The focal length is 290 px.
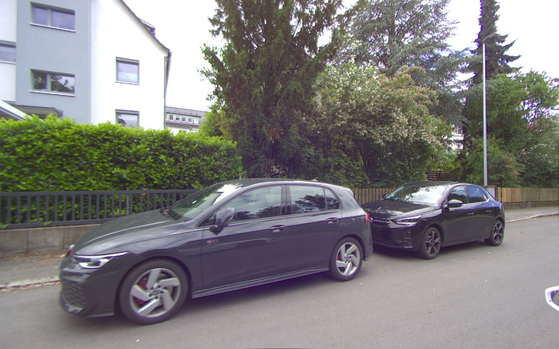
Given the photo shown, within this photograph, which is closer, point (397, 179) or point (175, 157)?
point (175, 157)

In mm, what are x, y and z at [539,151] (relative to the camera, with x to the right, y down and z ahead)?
(14690, -1344, 16298)

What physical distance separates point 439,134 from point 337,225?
357 inches

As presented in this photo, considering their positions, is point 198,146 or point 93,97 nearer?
point 198,146

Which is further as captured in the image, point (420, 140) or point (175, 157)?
point (420, 140)

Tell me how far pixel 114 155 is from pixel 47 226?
1664 millimetres

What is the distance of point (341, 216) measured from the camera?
419 cm

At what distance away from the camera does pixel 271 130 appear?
701 cm

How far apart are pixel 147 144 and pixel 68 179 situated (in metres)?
1.62

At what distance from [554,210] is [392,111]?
10512 mm

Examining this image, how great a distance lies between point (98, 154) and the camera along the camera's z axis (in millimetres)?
5694

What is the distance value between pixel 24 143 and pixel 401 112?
32.5ft

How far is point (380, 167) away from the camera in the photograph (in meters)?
9.72

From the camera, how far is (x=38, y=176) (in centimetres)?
524

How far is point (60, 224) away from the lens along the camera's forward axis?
17.2 feet

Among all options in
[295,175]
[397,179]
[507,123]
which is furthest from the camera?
[507,123]

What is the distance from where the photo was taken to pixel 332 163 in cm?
887

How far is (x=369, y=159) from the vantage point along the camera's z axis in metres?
11.2

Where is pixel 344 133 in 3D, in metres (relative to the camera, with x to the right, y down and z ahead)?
(2.11, -1.40, 9.55)

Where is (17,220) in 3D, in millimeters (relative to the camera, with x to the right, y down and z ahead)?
(-4654, 742, 5054)

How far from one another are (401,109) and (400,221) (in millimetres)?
6154

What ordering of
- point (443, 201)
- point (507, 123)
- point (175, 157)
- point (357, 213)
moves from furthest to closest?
1. point (507, 123)
2. point (175, 157)
3. point (443, 201)
4. point (357, 213)

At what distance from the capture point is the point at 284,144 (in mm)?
7366
